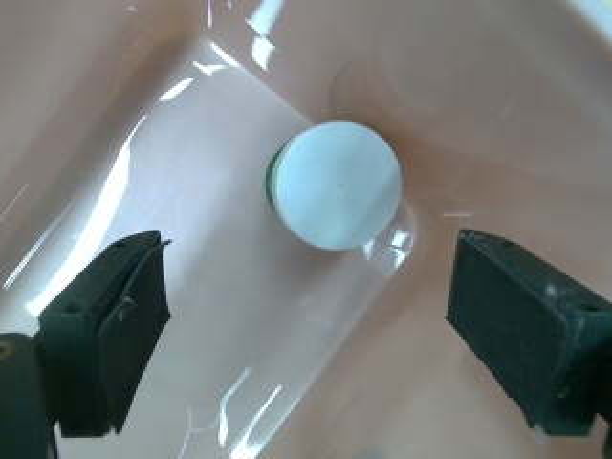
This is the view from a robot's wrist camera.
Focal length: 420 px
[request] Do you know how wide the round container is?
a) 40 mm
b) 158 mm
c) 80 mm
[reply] a)
